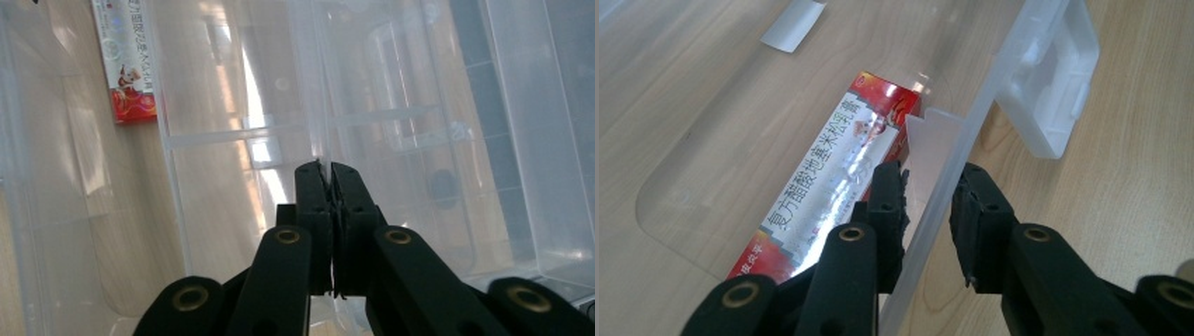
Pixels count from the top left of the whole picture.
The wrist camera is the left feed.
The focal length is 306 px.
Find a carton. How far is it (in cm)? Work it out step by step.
Location: (131, 63)
Edge pixels: (105, 62), (149, 54)
Apparent size = √((149 − 105)² + (62 − 54)²) = 45 px
Real size ≈ 3.4 cm
Distance = focal length × real size / apparent size = 306 × 3.4 / 45 = 23.1 cm
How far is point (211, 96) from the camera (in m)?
0.289
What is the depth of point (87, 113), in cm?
25.7
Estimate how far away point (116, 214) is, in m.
0.258
